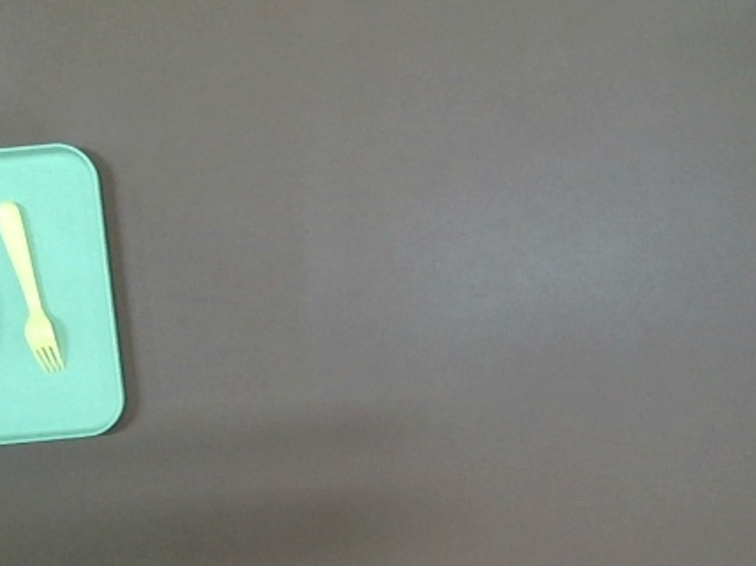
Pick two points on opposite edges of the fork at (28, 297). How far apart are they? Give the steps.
Physical size ~ 15.7 cm
Opposite edges: (2, 204), (50, 371)
Size in the image = sqrt((50 - 2)**2 + (371 - 204)**2) = 174 px
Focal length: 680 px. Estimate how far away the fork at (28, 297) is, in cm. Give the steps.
Distance = focal length * physical size / size in the image = 680 * 15.7 / 174 = 61.4 cm
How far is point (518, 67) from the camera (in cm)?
61.9
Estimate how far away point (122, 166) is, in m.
0.62
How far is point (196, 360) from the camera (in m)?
0.63
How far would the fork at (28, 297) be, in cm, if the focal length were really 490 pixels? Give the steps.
Distance = focal length * physical size / size in the image = 490 * 15.7 / 174 = 44.2 cm
